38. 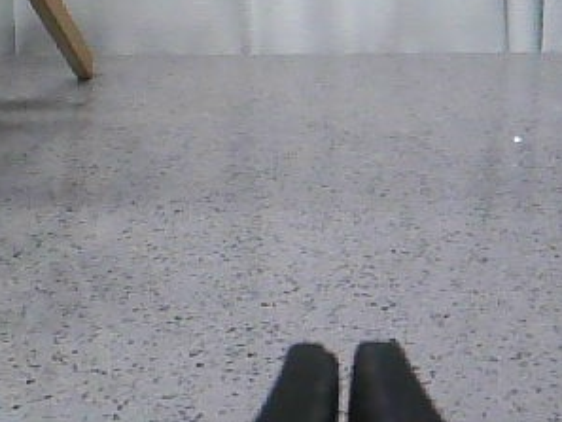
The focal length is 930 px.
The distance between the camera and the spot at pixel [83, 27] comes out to 0.709 meters.
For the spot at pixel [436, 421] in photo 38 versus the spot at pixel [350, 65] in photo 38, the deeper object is the spot at pixel [350, 65] in photo 38.
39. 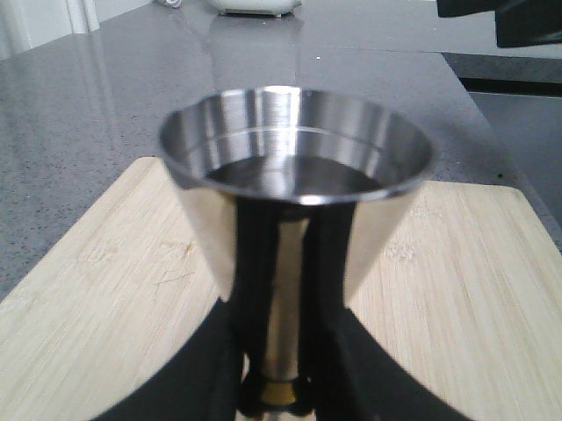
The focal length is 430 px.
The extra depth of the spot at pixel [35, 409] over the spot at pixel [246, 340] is 0.074 meters.
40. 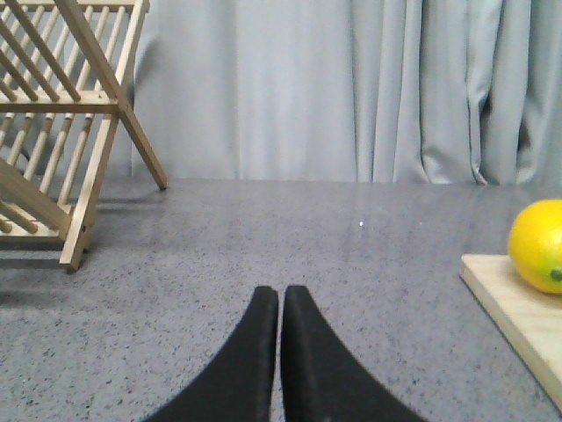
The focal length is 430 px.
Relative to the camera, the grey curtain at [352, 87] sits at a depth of 0.679 meters.
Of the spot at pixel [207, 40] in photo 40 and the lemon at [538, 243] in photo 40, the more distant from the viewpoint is the spot at pixel [207, 40] in photo 40.
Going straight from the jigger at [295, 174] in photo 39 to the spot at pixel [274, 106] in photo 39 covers 0.015 meters.
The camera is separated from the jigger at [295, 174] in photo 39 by 0.094 meters.
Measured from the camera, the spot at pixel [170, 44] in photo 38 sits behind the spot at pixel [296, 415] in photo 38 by 0.620 meters.
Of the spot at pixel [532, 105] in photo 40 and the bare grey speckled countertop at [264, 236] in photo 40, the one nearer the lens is the bare grey speckled countertop at [264, 236] in photo 40.
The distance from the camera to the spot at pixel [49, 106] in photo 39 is 0.466 meters.
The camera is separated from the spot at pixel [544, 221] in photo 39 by 0.305 meters.
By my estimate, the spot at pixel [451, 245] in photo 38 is 0.390 meters from the camera.
